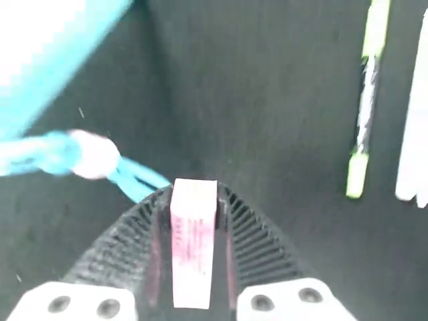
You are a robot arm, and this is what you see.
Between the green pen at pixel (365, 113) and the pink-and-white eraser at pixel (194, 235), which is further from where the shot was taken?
the green pen
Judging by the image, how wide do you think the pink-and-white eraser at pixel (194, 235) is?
0.7 in
